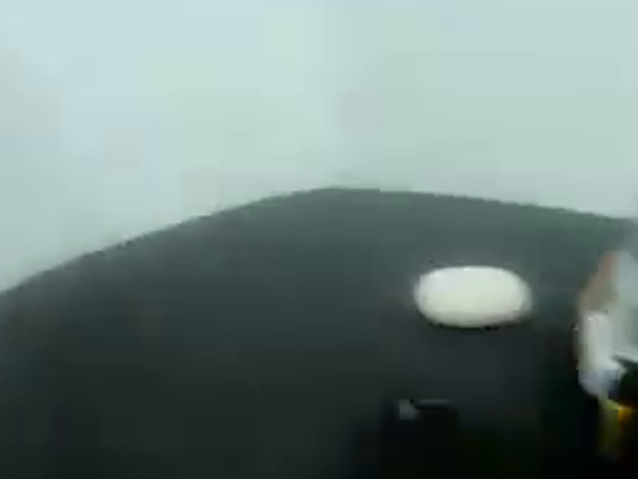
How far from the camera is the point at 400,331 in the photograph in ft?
0.949

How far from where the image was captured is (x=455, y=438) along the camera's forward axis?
0.621 feet

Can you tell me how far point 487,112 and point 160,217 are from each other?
1.424 feet

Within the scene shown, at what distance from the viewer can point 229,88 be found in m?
0.661

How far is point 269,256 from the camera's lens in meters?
0.452

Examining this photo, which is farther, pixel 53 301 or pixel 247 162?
pixel 247 162

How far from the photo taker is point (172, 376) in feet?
0.846

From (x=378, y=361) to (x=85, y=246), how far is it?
0.412 metres

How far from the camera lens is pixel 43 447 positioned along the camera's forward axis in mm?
200

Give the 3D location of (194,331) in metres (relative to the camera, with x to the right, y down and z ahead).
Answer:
(-0.076, 0.053, 0.311)

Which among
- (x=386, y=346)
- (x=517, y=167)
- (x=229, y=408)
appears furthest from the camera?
(x=517, y=167)

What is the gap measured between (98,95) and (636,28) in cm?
61.4

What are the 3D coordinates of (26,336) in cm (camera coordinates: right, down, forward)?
(-21.0, 5.7, 32.8)

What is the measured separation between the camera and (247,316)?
32.8cm

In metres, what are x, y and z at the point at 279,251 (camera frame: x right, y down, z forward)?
(-0.035, 0.010, 0.463)

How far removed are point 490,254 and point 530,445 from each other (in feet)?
0.859

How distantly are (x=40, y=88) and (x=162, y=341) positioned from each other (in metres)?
0.344

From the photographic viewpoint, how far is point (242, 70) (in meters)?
0.670

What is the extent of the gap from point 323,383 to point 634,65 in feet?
1.795

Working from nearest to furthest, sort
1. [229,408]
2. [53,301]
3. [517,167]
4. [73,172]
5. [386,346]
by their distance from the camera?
[229,408] → [386,346] → [53,301] → [73,172] → [517,167]

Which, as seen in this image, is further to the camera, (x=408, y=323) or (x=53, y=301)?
(x=53, y=301)

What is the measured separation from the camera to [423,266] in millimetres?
400

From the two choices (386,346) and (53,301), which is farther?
(53,301)
